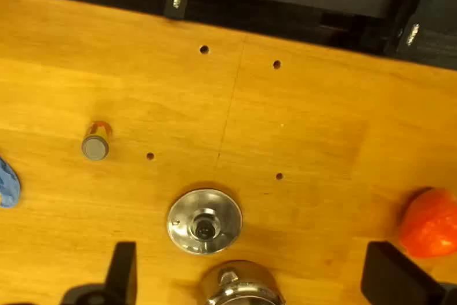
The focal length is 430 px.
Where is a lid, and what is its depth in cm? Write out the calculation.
Position in the image: (205, 217)
Edges: (167, 221), (241, 221)
Span in the image = 241 - 167 = 74 px
Real span ≈ 9.3 cm
Depth = focal length * real span / span in the image = 430 * 9.3 / 74 = 54.0 cm
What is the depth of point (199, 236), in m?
0.54
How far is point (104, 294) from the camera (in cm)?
11.6
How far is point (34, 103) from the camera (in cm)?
48.0
